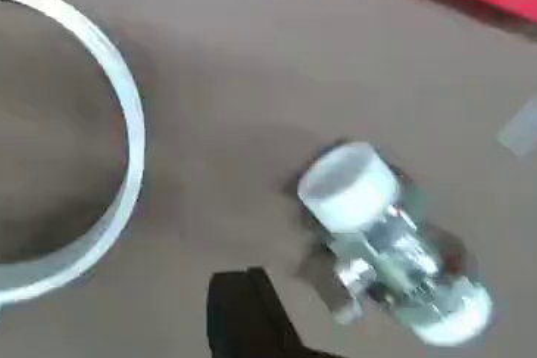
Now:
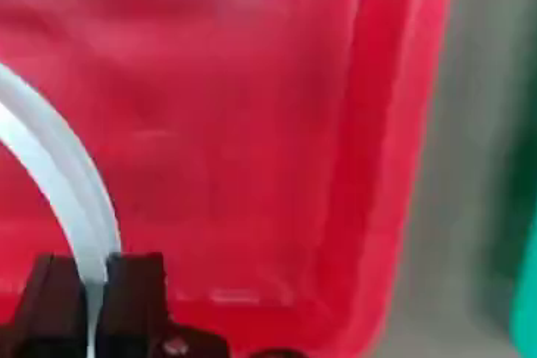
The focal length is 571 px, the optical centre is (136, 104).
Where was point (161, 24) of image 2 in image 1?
out of view
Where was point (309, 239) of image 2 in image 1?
out of view
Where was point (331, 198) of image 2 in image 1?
out of view
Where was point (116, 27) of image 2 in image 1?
out of view
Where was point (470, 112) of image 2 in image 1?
out of view
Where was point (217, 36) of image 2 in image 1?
out of view
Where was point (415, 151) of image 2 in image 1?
out of view
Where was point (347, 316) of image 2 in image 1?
out of view
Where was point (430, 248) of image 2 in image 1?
out of view
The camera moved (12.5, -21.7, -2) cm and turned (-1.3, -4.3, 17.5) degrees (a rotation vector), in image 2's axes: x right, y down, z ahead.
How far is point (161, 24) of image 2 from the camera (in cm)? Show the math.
Match in image 1: out of view, so can't triangulate
Estimated depth ~ 23.6 cm
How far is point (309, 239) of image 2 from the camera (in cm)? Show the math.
Match in image 1: out of view, so can't triangulate
Estimated depth ~ 26.3 cm
